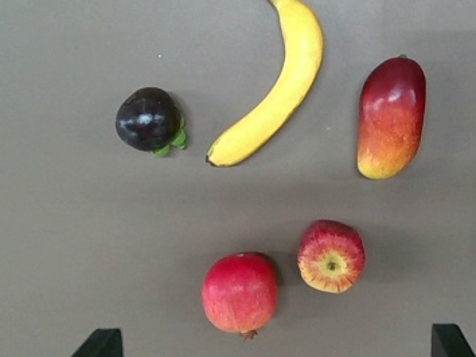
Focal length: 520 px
[request] If the small round apple seen at (331, 257) were knocked straight sideways toward the farther of the photo's left and right edges, which edge would it head for, left or right?
(a) right
(b) left
[reply] b
[request] Quick one: tapping the plain red round fruit seen at (238, 286) to move it nearer the small round apple seen at (331, 257). left or right side, as seen in the image?
(a) right
(b) left
[reply] b
